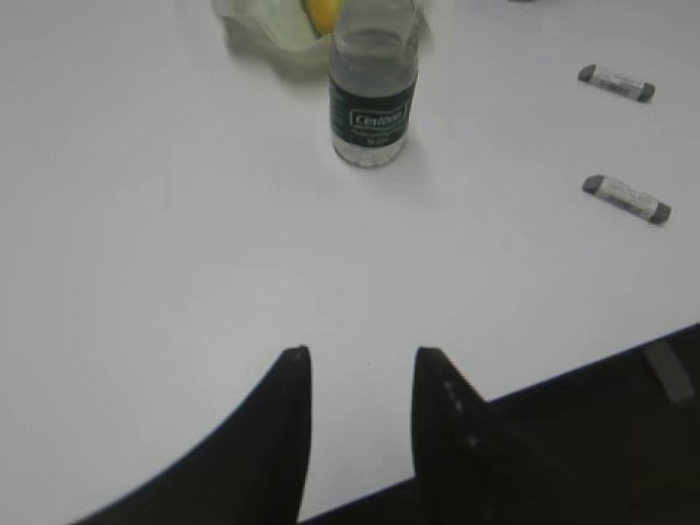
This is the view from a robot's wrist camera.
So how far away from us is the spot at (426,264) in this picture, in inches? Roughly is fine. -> around 15 inches
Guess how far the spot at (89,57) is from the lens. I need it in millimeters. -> around 487 millimeters
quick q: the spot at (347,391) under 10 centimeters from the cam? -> no
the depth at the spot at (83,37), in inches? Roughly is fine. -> around 20 inches
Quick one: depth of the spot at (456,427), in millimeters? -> around 84 millimeters
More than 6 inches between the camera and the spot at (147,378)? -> yes
